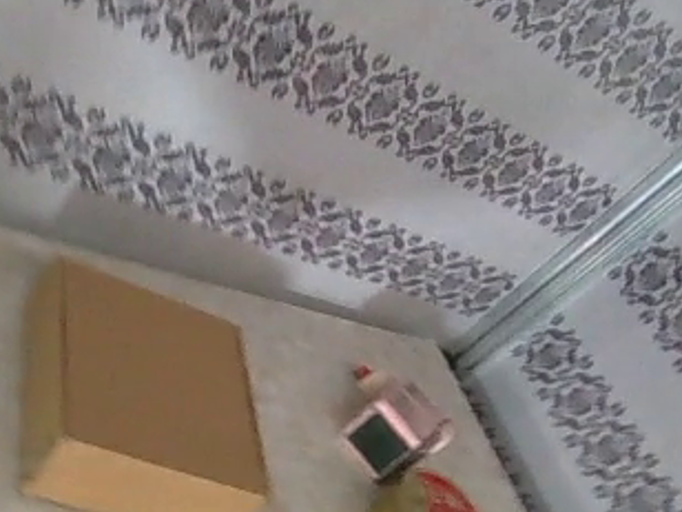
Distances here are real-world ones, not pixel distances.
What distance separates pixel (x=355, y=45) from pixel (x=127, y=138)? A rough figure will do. 7 inches.
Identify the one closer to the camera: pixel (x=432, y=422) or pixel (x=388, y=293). Pixel (x=432, y=422).
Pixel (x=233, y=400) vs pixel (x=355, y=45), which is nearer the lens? Pixel (x=233, y=400).
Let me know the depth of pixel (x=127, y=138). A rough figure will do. 26 inches.
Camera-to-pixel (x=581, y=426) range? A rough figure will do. 37 inches.
